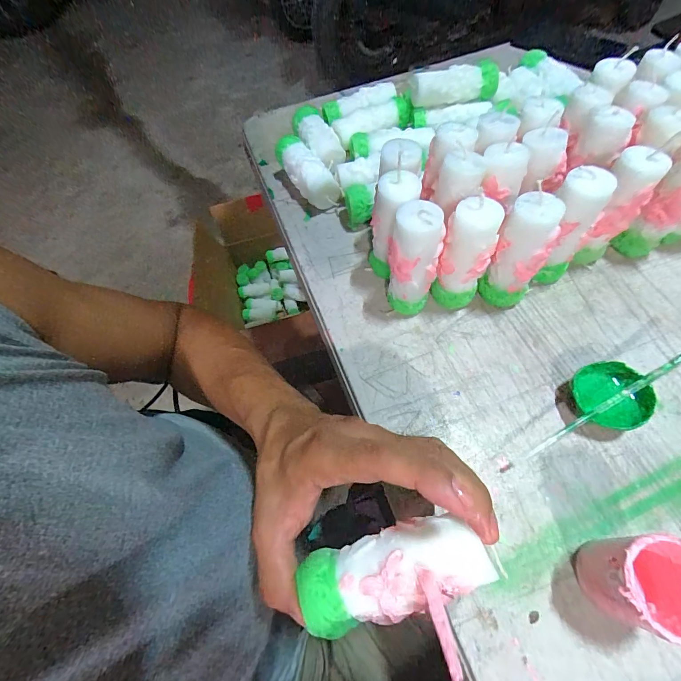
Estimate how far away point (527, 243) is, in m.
0.294
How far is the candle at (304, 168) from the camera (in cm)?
43.8
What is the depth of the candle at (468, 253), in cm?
31.3
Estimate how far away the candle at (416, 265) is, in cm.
31.5
